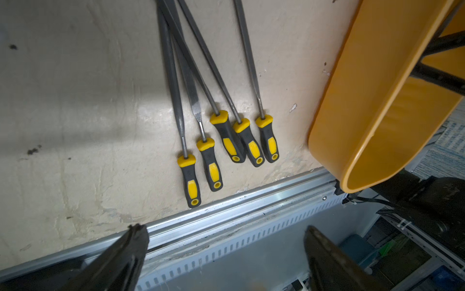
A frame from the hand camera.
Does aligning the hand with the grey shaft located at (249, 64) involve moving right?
yes
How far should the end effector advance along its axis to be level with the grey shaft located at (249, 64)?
approx. 84 millimeters
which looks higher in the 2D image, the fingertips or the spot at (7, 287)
the fingertips
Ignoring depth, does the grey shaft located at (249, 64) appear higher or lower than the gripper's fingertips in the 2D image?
higher
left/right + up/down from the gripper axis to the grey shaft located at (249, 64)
right 19 millimeters, up 81 millimeters
